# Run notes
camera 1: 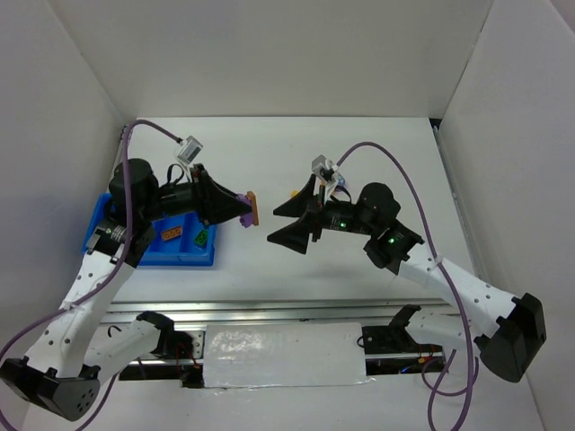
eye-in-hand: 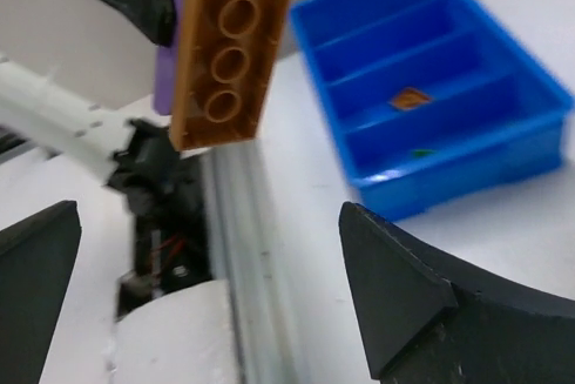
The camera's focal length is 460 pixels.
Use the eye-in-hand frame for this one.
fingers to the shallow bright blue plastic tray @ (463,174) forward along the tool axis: 17.2 cm
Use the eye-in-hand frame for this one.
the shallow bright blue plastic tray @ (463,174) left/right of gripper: right
